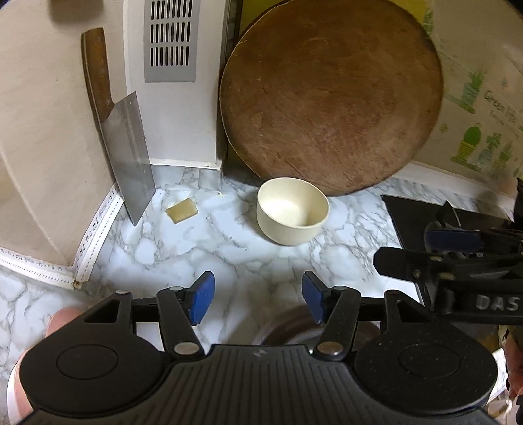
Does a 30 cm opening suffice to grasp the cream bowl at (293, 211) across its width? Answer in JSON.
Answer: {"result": true}
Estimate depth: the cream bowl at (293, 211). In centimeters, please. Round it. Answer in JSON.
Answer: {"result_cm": 44}
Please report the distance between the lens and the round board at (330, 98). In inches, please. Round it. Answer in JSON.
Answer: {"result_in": 13}
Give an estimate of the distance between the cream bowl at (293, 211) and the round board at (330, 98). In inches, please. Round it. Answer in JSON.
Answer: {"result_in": 8}
